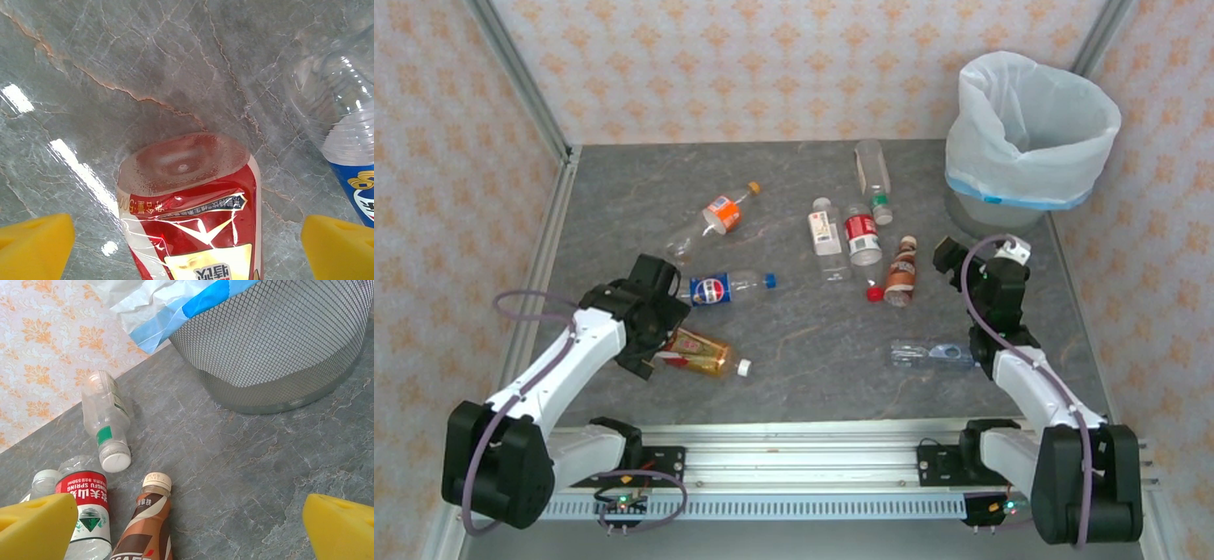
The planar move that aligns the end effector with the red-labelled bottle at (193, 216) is 0.002 m right and 0.003 m up.
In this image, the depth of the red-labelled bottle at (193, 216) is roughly 0.095 m.
